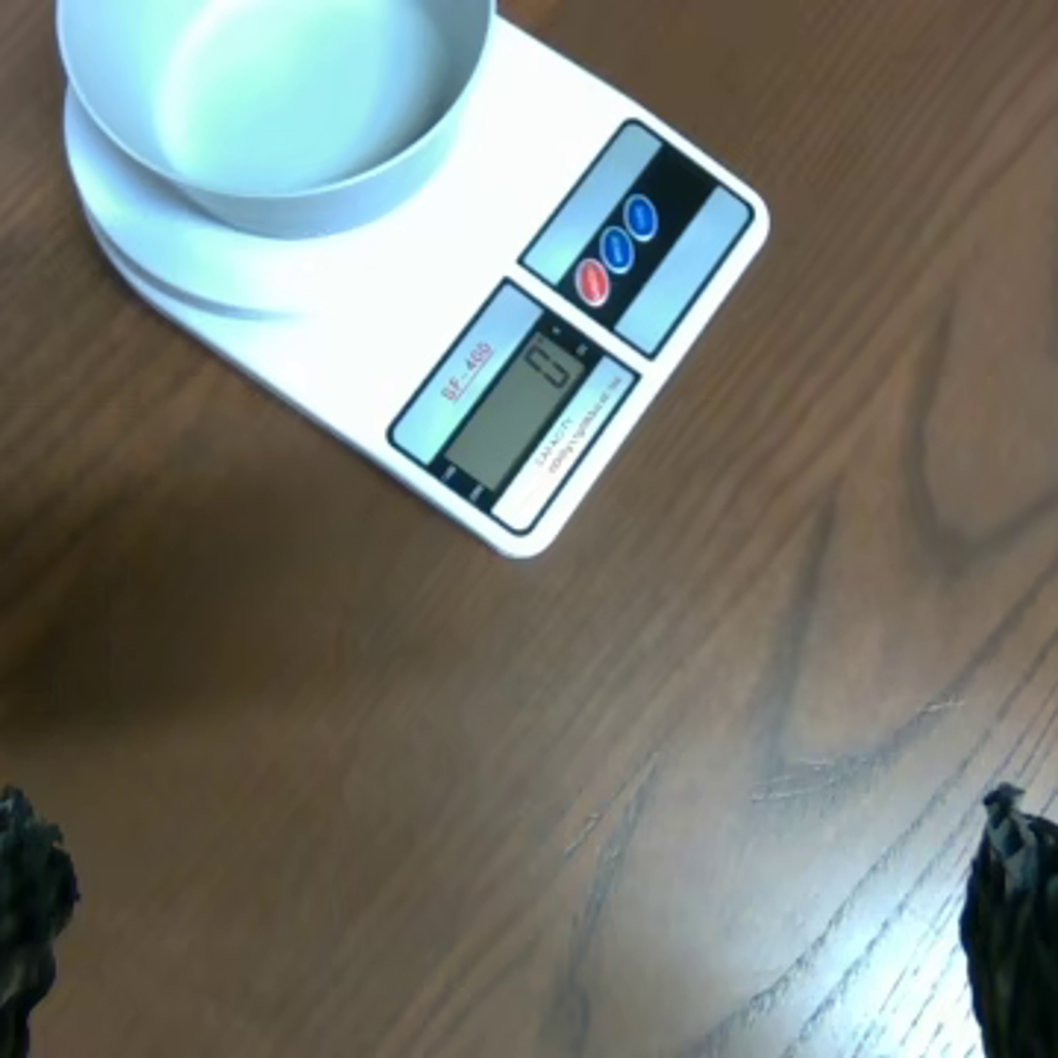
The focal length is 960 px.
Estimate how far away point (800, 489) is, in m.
0.322
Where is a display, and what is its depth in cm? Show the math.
Location: (539, 380)
Edge pixels: (468, 475), (563, 347)
Apparent span = √((563 - 468)² + (475 - 347)²) = 159 px
Physical span ≈ 5.2 cm
Distance from the camera = focal length · physical span / apparent span = 960 · 5.2 / 159 = 31.4 cm
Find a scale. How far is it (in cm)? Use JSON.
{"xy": [474, 327], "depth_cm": 30.8}
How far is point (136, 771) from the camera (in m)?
0.298
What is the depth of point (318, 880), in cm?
29.3
